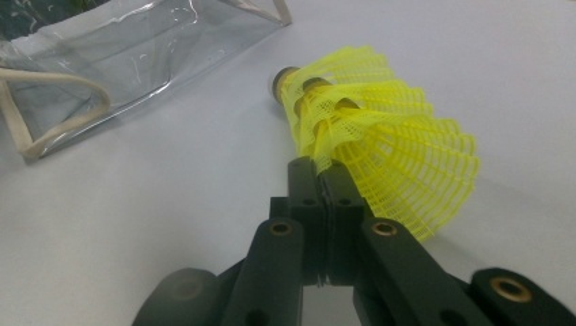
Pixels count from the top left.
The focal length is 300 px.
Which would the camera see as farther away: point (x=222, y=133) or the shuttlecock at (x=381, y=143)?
Point (x=222, y=133) is farther.

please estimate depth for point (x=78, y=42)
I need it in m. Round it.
It's about 0.33 meters away.

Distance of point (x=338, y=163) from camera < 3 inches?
No.

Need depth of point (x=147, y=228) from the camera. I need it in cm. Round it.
It's 16 centimeters away.

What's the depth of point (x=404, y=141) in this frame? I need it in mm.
Estimated at 143 millimeters.

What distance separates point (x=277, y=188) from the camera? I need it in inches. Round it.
It's roughly 6 inches from the lens.

